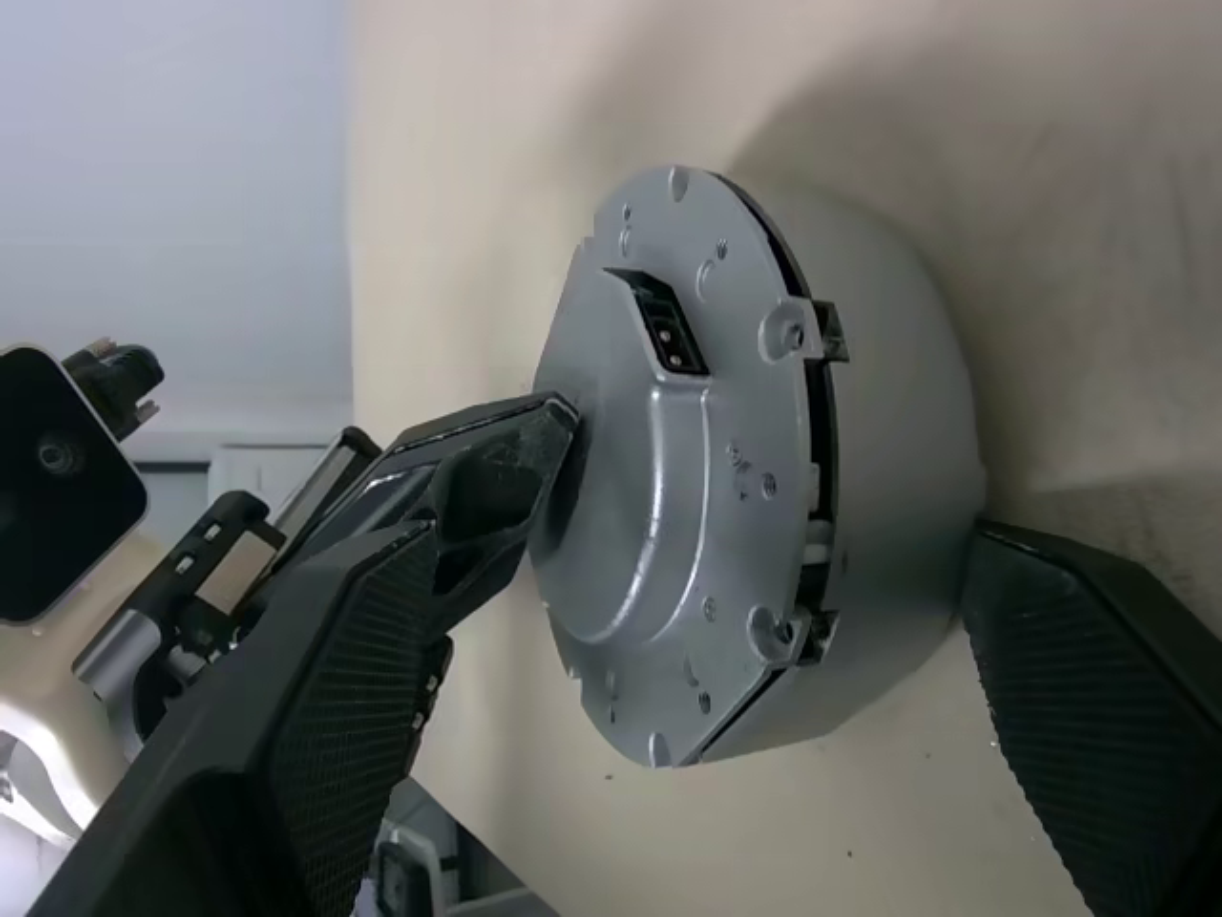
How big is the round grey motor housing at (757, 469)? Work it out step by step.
Physical size ≈ 7.2 cm
Edge pixels: (751, 750), (765, 184)
Size in the image = √((765 − 751)² + (750 − 184)²) = 566 px
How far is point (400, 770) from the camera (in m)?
0.081
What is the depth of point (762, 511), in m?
0.084
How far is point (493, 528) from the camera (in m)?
0.125
